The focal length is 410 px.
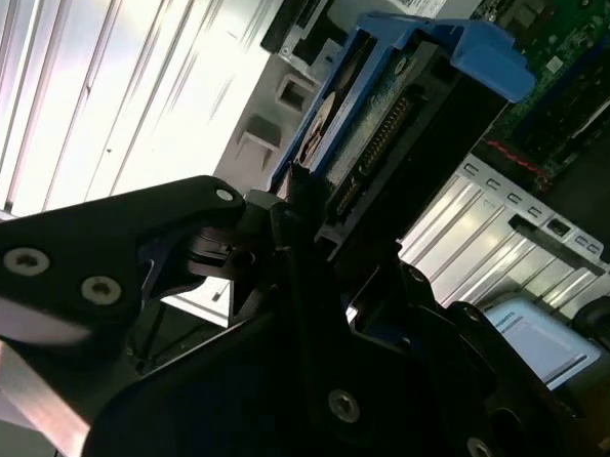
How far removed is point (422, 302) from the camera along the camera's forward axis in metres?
0.11

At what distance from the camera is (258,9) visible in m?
0.39

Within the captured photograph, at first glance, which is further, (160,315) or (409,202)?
(160,315)

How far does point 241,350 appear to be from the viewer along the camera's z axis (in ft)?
0.24

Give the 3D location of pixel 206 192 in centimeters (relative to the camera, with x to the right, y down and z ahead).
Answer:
(-2.6, -0.9, 10.6)

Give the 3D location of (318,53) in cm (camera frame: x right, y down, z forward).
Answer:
(0.8, -10.7, 24.9)

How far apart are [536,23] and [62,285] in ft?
1.49

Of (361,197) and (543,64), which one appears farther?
(543,64)

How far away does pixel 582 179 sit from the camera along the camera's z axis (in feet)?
1.40

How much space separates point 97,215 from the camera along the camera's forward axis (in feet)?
0.27

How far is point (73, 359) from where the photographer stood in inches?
2.55

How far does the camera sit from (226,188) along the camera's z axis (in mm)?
113

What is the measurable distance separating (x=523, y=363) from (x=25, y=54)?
1.635ft

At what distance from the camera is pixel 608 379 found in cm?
194.4

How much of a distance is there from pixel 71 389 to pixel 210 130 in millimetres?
416

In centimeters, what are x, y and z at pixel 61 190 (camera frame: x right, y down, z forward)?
(-29.2, -4.6, 48.5)

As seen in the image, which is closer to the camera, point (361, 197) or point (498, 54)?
point (498, 54)

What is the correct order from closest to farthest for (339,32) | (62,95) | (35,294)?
(35,294)
(339,32)
(62,95)

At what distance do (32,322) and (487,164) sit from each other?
0.955ft

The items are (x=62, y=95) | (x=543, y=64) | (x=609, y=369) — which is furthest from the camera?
(x=609, y=369)

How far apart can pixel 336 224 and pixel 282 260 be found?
0.03m

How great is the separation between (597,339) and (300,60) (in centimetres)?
63.5

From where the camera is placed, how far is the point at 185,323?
160.0 cm
